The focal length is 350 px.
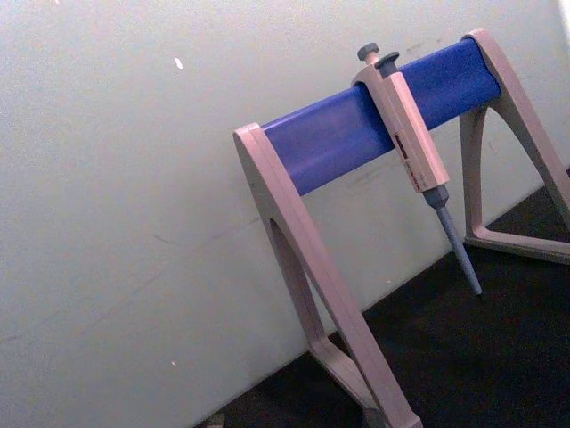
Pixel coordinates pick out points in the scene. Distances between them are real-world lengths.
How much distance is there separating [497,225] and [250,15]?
0.33 metres

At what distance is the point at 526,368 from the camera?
0.22 metres

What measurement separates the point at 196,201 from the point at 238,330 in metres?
0.15

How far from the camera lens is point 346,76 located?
1.297 feet

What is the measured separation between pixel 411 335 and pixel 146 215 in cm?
27.3

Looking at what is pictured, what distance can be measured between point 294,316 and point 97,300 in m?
0.21

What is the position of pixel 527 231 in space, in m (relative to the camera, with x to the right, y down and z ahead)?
(0.227, 0.021, 0.327)

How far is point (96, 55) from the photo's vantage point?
317 mm

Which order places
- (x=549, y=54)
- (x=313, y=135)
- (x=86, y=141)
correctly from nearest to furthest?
(x=313, y=135) → (x=86, y=141) → (x=549, y=54)

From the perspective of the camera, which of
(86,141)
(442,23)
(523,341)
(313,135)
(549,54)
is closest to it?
(313,135)

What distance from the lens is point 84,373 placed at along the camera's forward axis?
355 millimetres

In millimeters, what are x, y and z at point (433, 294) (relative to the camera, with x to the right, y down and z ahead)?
(141, 83, 336)

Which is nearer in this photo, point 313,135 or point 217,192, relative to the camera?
point 313,135

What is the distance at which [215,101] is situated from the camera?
1.167ft

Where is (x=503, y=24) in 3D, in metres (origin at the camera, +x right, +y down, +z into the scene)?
(0.282, -0.239, 0.451)

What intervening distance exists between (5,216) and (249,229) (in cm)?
22.6

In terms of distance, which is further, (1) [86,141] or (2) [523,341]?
(1) [86,141]

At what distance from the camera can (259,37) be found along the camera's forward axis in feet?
1.18

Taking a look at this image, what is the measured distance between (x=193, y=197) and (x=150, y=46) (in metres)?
0.15

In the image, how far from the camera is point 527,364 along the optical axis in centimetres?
22.1

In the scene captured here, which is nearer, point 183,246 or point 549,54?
point 183,246

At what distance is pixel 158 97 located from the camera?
0.34 meters

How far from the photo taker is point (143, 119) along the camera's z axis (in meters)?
0.34
